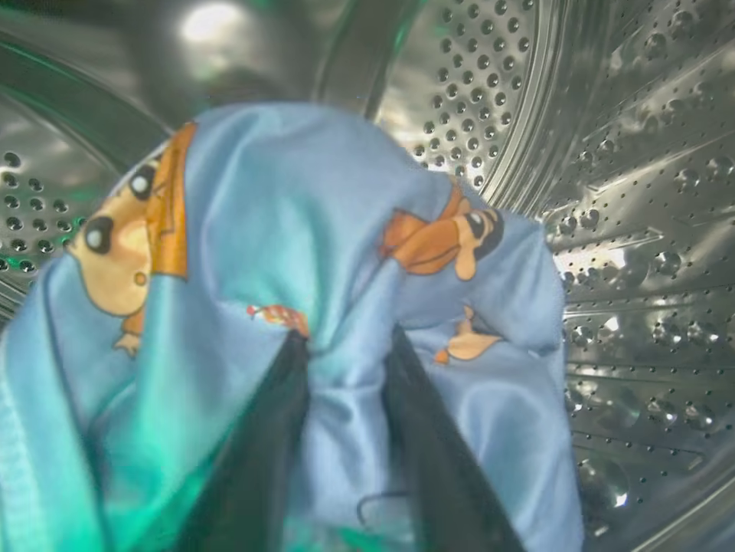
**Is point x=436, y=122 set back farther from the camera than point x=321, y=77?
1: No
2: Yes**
2

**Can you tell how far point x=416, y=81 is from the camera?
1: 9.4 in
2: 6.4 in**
1

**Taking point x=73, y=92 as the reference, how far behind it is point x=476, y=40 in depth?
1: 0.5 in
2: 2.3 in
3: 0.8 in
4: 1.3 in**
2

